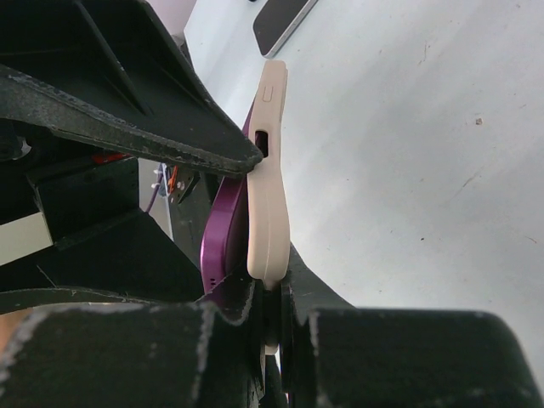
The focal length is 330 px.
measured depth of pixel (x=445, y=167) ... 21 centimeters
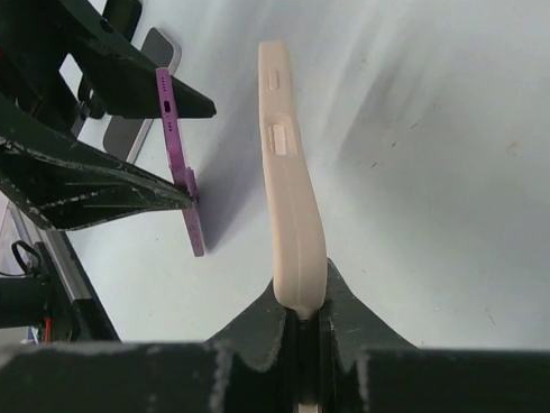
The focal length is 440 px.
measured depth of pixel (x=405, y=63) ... 24 centimeters
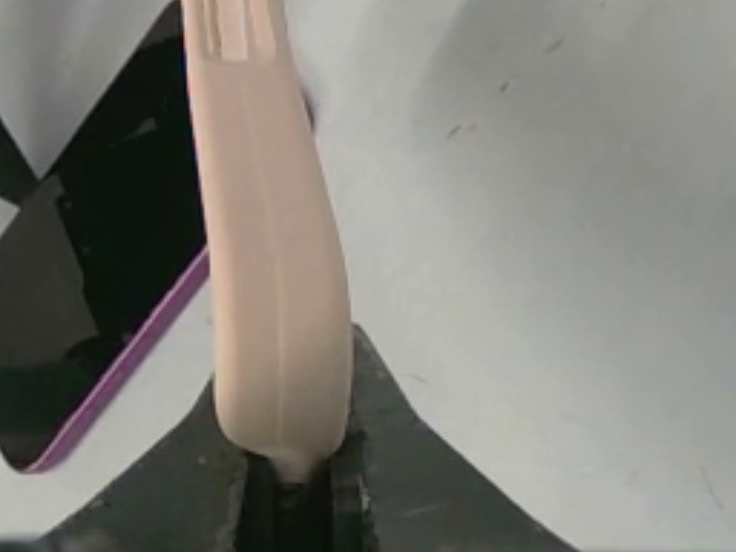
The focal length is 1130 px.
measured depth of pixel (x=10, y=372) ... 36 centimeters
